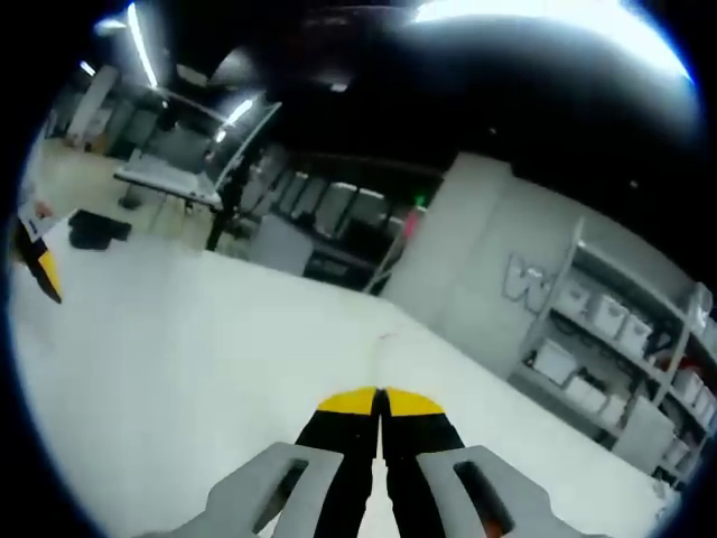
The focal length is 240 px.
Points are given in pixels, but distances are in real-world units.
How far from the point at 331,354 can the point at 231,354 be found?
0.18 m

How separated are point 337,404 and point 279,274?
0.62 metres

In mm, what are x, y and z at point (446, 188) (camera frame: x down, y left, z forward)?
(-1220, -1002, 2974)

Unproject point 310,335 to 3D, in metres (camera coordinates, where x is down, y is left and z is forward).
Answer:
(0.104, 0.113, 0.413)

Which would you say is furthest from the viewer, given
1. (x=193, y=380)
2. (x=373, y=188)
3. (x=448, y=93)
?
(x=373, y=188)

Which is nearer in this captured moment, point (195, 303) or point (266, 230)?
point (195, 303)

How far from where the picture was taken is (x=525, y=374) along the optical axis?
1643 millimetres

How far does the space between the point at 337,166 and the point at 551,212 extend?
388.1cm

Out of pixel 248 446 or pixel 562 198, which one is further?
pixel 562 198

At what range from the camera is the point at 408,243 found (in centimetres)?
311.3

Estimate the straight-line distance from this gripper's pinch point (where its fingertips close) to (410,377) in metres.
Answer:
0.37

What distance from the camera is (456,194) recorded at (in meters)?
2.88

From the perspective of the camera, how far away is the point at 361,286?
8.989 feet

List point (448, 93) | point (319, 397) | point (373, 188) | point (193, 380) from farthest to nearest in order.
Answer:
point (373, 188) > point (448, 93) > point (319, 397) > point (193, 380)

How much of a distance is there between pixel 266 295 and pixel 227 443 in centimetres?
36.1

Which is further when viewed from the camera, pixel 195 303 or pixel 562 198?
pixel 562 198

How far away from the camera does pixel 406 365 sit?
0.50m

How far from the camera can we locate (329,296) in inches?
27.89

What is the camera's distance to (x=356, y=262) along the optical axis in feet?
8.34

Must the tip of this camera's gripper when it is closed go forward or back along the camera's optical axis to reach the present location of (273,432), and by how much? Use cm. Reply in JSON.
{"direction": "forward", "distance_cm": 5.0}

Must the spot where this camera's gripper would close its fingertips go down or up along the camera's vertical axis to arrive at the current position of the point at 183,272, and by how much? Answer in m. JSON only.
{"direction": "up", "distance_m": 0.065}

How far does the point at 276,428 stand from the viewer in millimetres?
184

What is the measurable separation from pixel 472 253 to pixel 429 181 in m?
1.47

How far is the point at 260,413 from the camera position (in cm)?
19.1

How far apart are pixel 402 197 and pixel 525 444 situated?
11.836 ft

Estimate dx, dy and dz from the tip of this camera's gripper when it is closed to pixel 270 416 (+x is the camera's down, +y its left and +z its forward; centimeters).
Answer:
(8.5, 11.5, 6.7)

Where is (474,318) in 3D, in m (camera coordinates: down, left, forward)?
(0.448, -1.118, 2.430)
